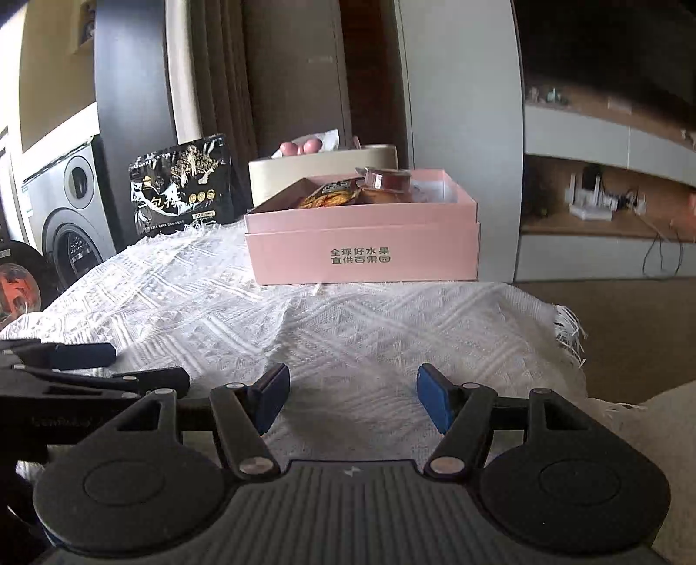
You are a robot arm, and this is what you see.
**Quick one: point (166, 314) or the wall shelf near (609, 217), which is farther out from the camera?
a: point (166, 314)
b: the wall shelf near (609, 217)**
b

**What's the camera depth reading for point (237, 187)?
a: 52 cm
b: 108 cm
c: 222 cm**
a

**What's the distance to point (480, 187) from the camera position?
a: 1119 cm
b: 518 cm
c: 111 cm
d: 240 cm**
c

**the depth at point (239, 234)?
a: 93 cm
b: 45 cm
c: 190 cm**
b

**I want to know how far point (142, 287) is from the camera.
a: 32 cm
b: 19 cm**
a

